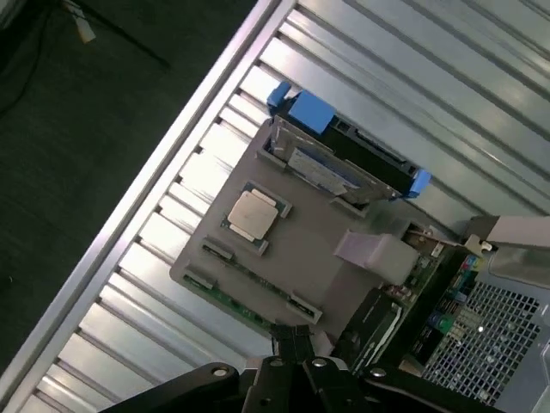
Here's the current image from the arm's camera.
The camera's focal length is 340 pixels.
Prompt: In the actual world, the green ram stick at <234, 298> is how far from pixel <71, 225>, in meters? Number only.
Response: 1.1

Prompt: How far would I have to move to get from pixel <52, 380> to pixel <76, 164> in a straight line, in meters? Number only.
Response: 1.0

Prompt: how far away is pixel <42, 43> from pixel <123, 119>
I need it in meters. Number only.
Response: 0.4

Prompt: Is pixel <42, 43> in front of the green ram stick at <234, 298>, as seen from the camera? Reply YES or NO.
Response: NO

